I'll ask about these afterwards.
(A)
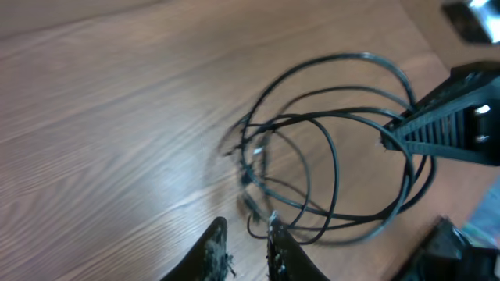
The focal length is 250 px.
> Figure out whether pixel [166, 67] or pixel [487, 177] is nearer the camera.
Pixel [166, 67].
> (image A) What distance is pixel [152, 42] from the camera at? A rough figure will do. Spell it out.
Nineteen inches.
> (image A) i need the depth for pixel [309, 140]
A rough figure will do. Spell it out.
Twenty-two inches.
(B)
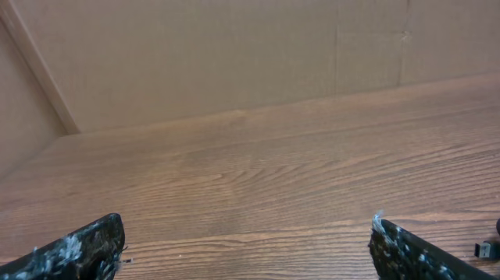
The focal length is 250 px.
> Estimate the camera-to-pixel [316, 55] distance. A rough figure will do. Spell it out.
Twenty-two inches.
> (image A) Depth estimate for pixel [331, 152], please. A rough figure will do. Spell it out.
Twenty-two inches.
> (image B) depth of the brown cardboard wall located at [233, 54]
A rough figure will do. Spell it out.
Twenty-two inches.
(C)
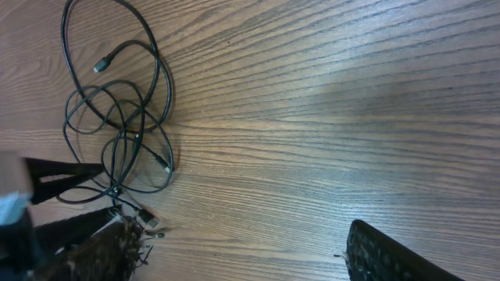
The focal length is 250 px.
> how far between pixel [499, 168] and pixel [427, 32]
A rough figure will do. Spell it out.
Five inches.
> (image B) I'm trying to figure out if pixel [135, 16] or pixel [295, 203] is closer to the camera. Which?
Pixel [295, 203].
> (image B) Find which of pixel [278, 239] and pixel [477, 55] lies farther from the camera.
Pixel [477, 55].
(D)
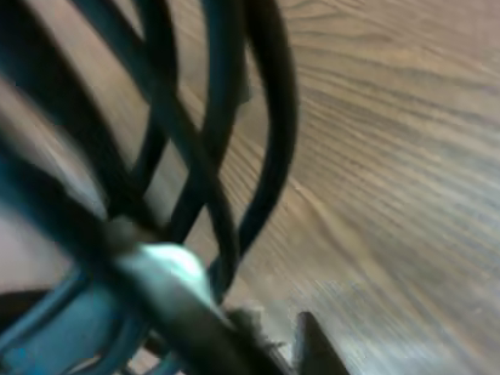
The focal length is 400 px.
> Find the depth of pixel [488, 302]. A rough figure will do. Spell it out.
Eight inches.
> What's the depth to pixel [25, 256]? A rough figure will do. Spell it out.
Nineteen inches.
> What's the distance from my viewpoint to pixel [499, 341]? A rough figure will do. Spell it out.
Seven inches.
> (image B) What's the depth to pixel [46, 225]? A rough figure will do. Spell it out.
Fifteen inches.
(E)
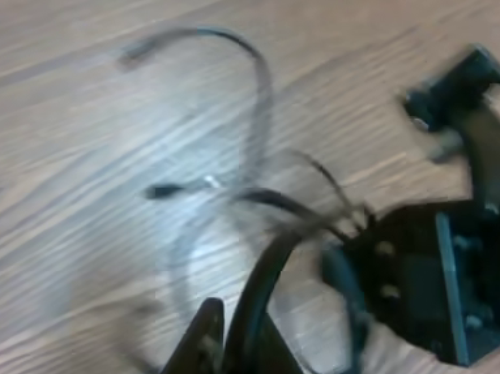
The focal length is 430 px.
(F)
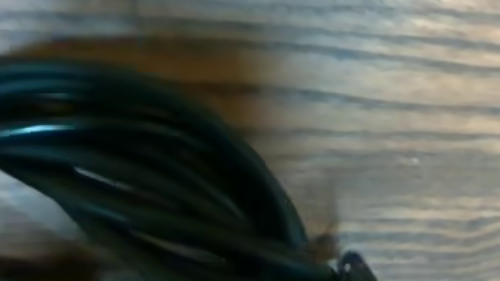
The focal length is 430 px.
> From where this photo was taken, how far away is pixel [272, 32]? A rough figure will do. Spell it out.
Four inches.
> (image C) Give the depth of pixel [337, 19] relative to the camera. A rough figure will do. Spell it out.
Eight inches.
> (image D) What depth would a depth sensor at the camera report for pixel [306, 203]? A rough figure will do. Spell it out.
Eleven inches.
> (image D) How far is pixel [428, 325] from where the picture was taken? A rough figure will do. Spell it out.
Eight inches.
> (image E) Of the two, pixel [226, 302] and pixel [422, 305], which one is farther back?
Pixel [226, 302].
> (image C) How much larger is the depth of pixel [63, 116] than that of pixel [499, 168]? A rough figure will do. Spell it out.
Ten inches.
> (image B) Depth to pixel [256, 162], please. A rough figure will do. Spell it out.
Seventeen inches.
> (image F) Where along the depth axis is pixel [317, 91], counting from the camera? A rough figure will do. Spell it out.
Four inches.
